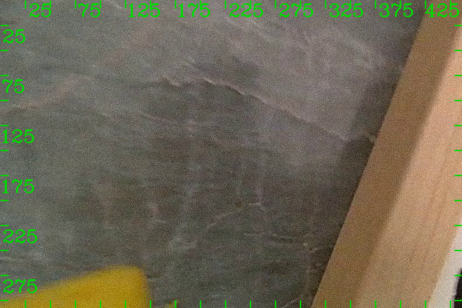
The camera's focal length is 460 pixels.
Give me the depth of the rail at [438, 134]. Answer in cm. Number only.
10.9

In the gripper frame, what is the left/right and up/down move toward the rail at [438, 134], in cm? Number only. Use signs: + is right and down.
[+3.3, -2.2]

